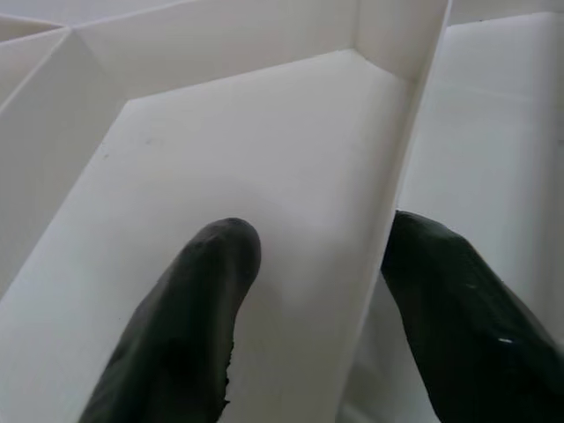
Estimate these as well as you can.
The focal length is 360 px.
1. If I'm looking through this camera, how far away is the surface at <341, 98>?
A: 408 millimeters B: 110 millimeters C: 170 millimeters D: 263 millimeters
C
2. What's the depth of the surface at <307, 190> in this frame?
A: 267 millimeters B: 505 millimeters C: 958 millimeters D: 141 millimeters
D
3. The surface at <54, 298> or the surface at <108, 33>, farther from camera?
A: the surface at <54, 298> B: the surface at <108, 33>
B
